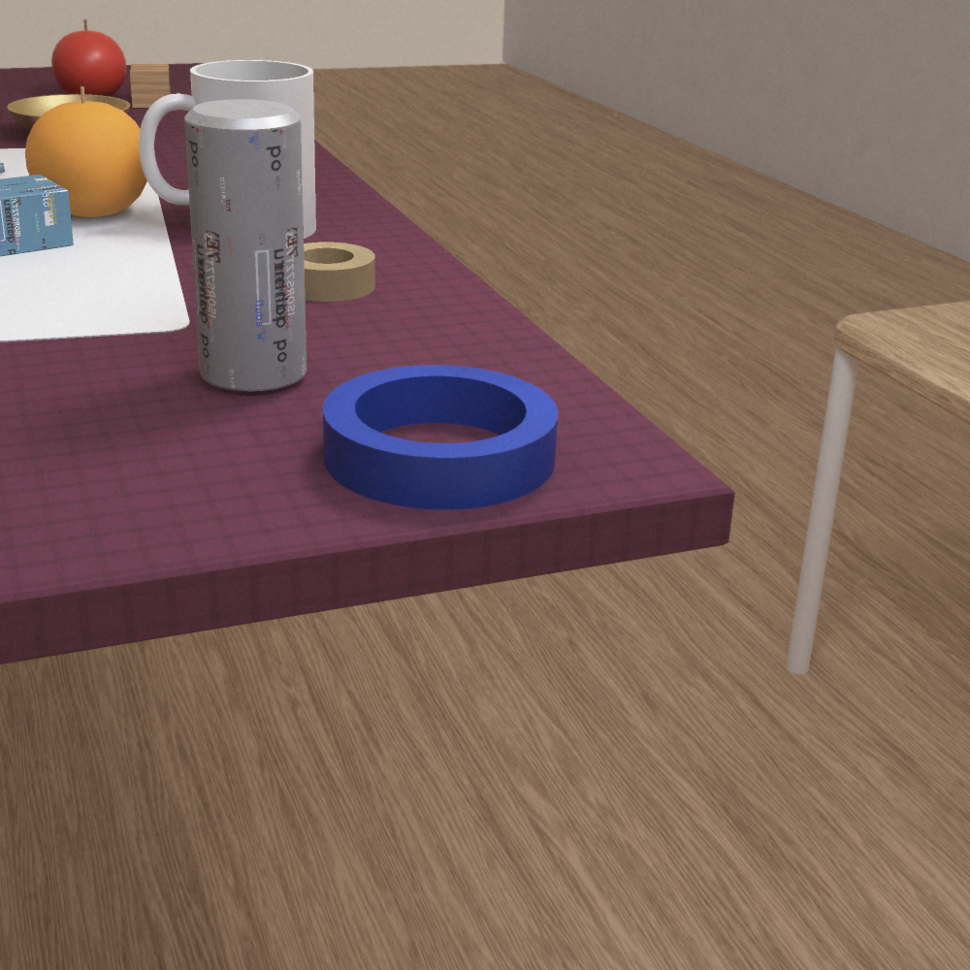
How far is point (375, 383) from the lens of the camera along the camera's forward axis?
63.4 centimetres

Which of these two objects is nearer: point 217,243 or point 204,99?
point 217,243

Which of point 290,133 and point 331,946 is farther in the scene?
point 331,946

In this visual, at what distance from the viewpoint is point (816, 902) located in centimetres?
137.0

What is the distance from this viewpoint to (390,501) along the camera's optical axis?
1.895ft

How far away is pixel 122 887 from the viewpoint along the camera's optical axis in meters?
1.355

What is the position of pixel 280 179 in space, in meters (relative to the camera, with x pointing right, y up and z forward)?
(-0.094, 0.140, 0.635)

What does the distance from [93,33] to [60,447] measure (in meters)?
0.795

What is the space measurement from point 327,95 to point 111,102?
3.964 meters

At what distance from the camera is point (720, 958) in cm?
129.8

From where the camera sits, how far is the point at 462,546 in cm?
56.4

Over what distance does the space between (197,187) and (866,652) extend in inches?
53.31

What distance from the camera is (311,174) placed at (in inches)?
36.04

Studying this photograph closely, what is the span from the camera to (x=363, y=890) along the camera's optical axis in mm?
1362

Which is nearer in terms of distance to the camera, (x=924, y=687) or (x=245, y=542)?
(x=245, y=542)

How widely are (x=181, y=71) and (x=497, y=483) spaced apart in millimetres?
1039

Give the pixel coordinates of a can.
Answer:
(247,243)

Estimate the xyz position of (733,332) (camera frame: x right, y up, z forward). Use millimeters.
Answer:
(517, 317, 2870)
